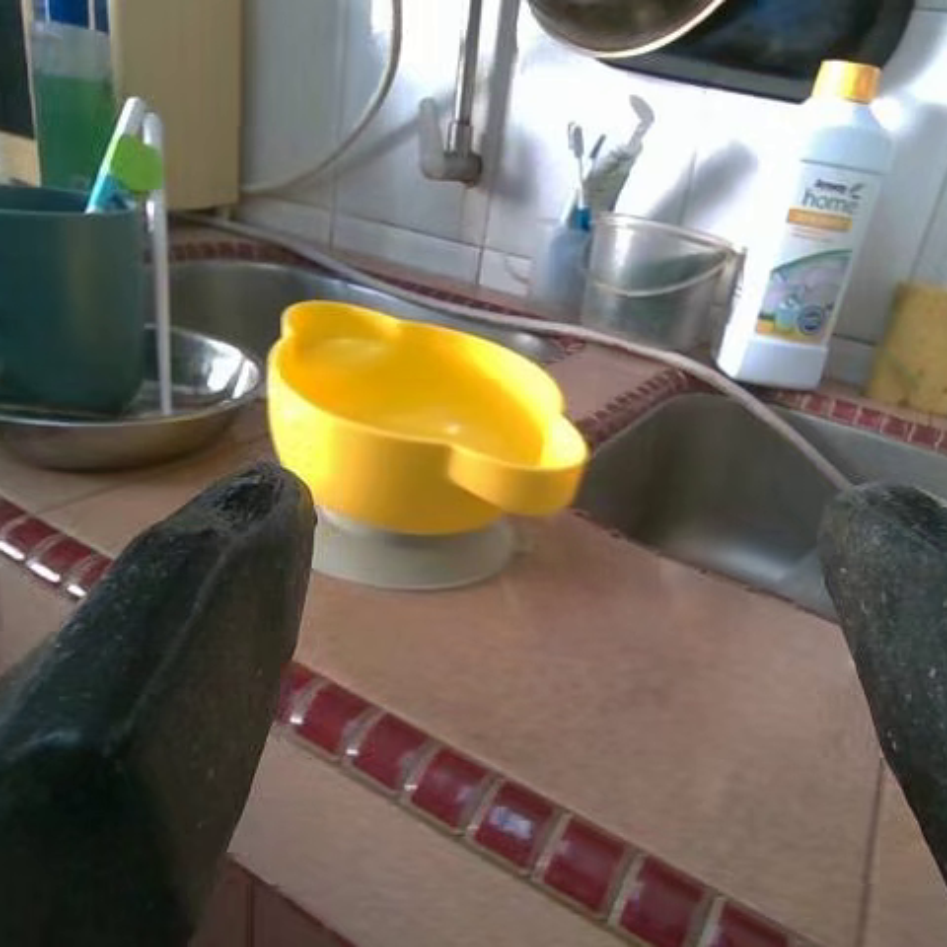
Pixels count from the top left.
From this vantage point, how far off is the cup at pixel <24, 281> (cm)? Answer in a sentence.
Relative to the camera, the cup at pixel <24, 281> sits at a depth of 30.3 cm.
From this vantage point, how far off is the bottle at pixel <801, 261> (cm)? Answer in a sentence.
Relative to the camera, the bottle at pixel <801, 261> sits at a depth of 56.3 cm.
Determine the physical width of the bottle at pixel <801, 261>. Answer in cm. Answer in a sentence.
Side to side, the width of the bottle at pixel <801, 261> is about 6.6 cm.
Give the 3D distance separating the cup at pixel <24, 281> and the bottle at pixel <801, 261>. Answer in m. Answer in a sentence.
A straight line from the cup at pixel <24, 281> to the bottle at pixel <801, 261> would be 0.479 m long.
